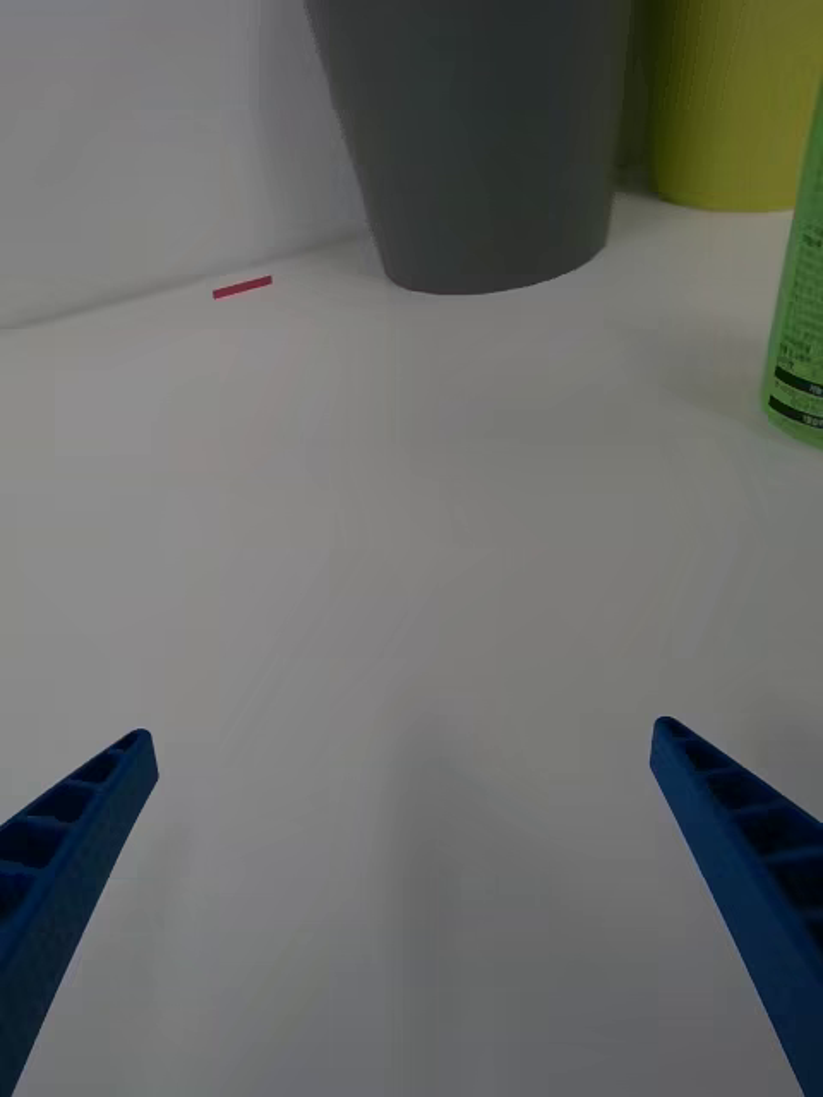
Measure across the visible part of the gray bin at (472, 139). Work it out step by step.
Physical span ≈ 15.9 cm
Opposite edges: (348, 147), (616, 147)
Apparent span = 616 - 348 = 268 px
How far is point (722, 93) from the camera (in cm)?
40.1
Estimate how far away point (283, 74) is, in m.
0.464
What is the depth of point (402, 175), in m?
0.384
